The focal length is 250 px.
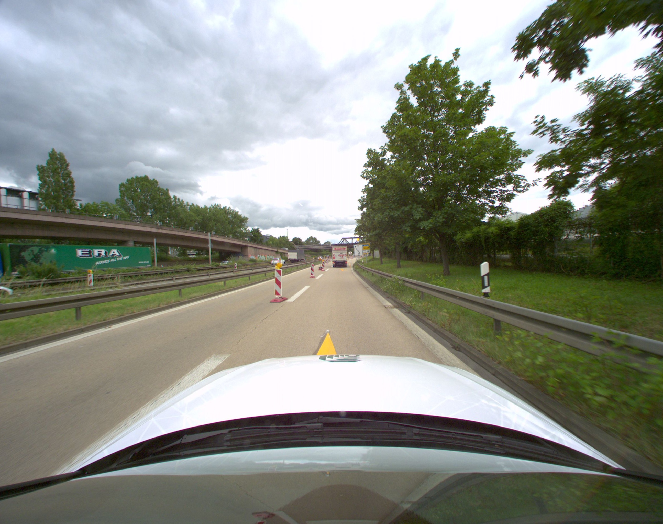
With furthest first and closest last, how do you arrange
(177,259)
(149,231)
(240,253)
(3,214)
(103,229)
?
(240,253) → (177,259) → (149,231) → (103,229) → (3,214)

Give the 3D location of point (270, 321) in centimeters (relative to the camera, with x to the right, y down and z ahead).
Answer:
(-171, 158, 646)

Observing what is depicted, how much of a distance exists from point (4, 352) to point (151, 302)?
14.9ft

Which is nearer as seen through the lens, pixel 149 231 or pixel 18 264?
pixel 18 264

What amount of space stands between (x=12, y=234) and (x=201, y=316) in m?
43.7

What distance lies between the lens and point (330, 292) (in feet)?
41.1

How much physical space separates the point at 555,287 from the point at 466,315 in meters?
4.61

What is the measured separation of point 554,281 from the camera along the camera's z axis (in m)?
9.11

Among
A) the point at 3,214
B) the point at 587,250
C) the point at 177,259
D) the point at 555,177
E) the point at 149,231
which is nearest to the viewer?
the point at 555,177

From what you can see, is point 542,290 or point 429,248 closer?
point 542,290

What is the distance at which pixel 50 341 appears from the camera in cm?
503

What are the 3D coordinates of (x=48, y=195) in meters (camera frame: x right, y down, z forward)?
(-50.50, -11.23, 43.61)

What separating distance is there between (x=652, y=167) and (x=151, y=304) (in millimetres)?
16974

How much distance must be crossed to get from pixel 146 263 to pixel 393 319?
3887 centimetres

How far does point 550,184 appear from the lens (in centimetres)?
418

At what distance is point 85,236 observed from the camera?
36852 mm

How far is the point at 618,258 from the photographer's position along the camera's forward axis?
9063 millimetres

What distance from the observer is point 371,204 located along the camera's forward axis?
14.9m

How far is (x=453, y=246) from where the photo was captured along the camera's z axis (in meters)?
22.4

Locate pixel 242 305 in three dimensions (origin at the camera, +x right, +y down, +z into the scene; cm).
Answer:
(-338, 160, 900)

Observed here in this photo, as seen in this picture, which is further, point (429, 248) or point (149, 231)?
point (149, 231)

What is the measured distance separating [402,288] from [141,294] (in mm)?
9478

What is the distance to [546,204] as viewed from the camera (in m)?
12.3
